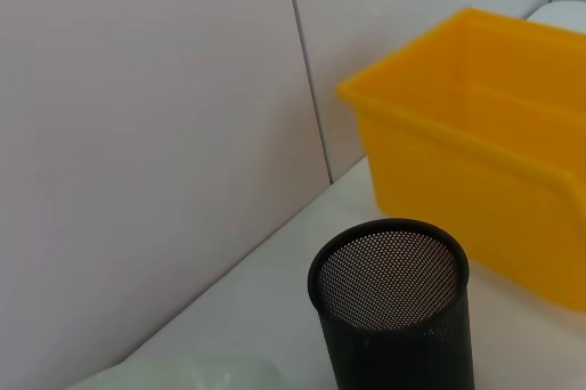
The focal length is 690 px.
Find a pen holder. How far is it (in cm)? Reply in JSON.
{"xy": [395, 334], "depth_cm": 32.6}
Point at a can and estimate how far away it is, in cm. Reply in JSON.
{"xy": [408, 380], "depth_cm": 34.9}
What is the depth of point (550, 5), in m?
0.775
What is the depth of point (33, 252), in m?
0.397
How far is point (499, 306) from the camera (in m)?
0.457
